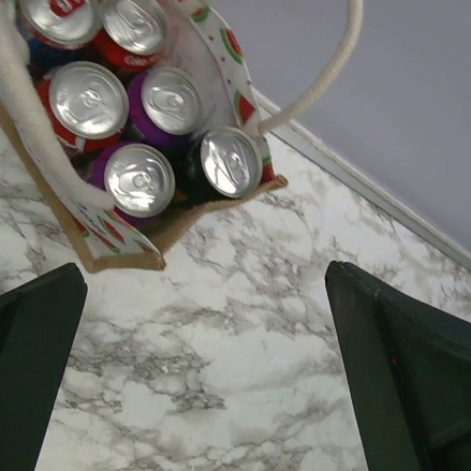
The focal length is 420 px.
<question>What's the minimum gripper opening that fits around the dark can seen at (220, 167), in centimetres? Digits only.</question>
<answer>6.8</answer>
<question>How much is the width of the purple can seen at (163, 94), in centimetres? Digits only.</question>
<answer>5.8</answer>
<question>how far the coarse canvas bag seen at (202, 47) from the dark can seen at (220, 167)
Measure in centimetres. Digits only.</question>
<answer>10.9</answer>
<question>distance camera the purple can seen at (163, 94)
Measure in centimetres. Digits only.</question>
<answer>32.4</answer>
